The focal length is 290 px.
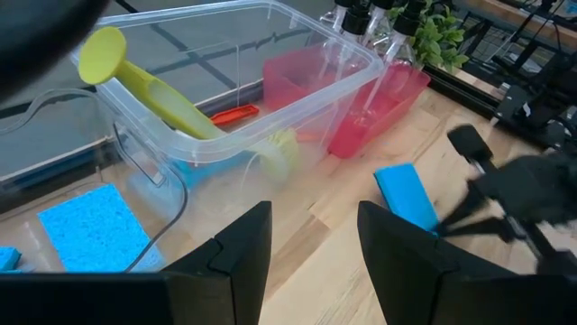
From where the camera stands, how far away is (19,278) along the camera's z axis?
0.035 metres

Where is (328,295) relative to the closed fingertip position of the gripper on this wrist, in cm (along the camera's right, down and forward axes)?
(2.6, 10.5, 16.9)

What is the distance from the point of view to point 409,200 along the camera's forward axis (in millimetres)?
350

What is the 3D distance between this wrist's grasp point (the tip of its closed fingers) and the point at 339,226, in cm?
23.7

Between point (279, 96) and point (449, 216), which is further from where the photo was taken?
point (279, 96)

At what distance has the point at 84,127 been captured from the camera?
0.292 meters

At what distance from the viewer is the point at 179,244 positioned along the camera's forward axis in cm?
28.4

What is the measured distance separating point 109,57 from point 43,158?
0.226 metres

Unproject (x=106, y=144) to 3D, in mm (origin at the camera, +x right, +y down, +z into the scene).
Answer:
(-203, -23, 321)

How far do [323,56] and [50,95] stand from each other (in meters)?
0.283

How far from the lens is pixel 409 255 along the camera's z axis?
6.9cm

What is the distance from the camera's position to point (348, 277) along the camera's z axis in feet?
0.966

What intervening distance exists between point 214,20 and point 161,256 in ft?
0.830

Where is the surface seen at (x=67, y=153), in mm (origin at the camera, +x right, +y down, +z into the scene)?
(-234, -12, 303)

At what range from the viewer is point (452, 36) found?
520 millimetres

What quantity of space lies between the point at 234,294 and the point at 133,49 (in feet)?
0.958

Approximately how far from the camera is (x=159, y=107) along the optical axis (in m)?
0.172

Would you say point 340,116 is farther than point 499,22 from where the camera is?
No

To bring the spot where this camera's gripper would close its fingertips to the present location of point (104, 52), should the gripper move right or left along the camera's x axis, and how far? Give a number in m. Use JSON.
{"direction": "left", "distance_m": 0.100}

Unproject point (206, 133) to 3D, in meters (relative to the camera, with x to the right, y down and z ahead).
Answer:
(-0.057, -0.022, 0.198)

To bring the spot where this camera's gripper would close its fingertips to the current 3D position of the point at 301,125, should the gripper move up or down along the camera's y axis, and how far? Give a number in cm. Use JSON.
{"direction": "up", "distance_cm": 5.8}

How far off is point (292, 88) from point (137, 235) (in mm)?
264

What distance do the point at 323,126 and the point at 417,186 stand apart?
146mm

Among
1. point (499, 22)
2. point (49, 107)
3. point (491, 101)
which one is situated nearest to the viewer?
point (49, 107)

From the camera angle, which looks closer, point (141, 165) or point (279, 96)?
point (141, 165)

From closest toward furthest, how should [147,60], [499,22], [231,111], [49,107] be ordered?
[49,107], [147,60], [231,111], [499,22]

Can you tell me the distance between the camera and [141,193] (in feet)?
1.019
